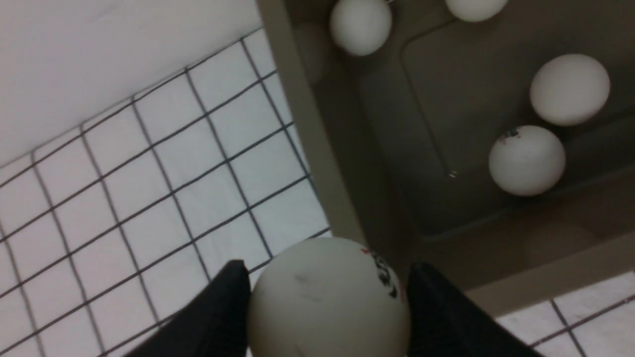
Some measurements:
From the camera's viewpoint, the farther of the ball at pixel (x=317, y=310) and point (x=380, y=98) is point (x=380, y=98).
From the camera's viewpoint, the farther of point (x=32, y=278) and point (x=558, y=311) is point (x=32, y=278).
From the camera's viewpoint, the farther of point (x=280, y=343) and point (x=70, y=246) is point (x=70, y=246).
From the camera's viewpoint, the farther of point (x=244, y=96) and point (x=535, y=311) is point (x=244, y=96).
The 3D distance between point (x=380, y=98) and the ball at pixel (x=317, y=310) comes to 24.3cm.
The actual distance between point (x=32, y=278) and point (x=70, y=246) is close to 4.2cm.
